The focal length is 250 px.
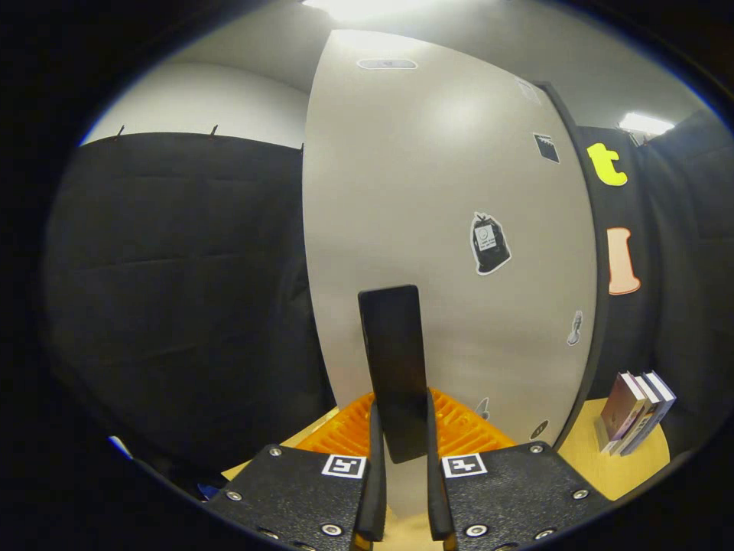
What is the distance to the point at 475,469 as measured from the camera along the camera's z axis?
2.01 inches

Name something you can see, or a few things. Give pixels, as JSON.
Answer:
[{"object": "wooden tabletop", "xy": [615, 462]}, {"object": "tall white cabinet door", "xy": [443, 191]}, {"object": "orange ribbed tray", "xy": [462, 428]}]

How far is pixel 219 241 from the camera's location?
853mm

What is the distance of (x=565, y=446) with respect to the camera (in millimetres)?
309

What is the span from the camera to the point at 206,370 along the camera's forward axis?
723mm

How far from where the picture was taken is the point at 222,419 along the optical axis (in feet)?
2.262
